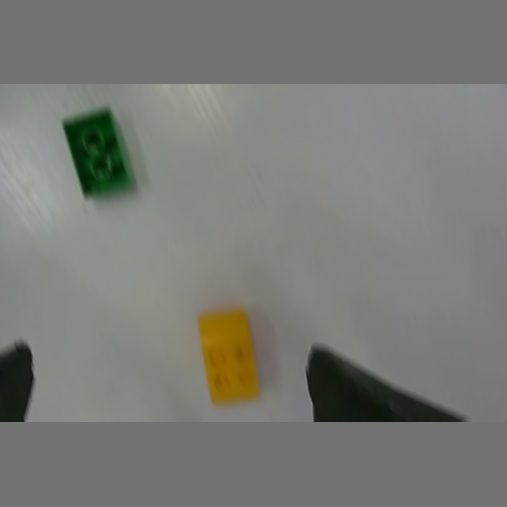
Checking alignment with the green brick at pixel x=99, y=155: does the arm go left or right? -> left
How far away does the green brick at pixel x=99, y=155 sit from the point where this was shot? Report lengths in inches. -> 11.8
